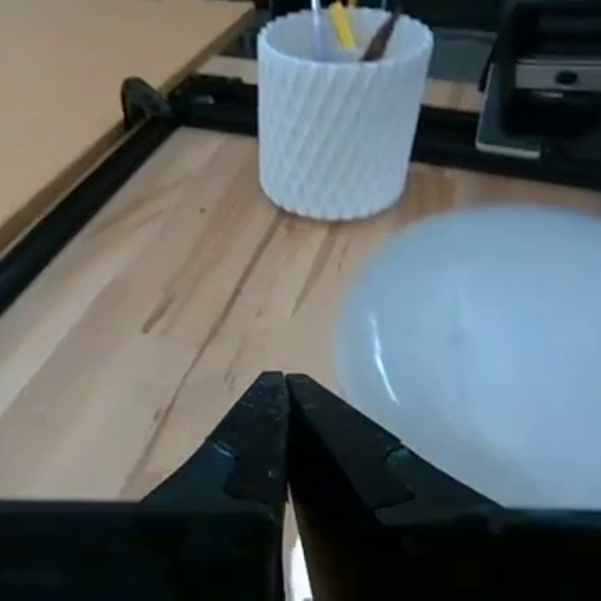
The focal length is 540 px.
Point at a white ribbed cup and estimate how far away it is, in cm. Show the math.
Location: (343, 114)
Edge pixels: (257, 111), (419, 111)
Size in the image = 419 − 257 = 162 px
Real size ≈ 11.3 cm
Distance = focal length × real size ÷ size in the image = 540 × 11.3 ÷ 162 = 37.7 cm
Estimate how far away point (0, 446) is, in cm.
29.0
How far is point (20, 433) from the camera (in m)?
0.30
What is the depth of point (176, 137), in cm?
52.5
